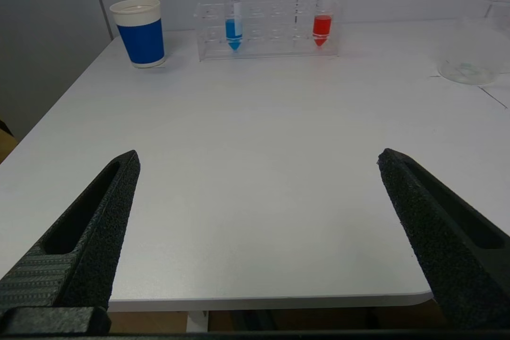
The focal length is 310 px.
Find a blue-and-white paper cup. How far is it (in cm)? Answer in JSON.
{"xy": [138, 20], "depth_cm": 46.6}
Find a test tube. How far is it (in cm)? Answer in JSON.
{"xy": [234, 19], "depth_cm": 53.1}
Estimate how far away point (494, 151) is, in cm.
32.0
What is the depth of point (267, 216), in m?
0.268
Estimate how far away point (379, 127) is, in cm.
36.0
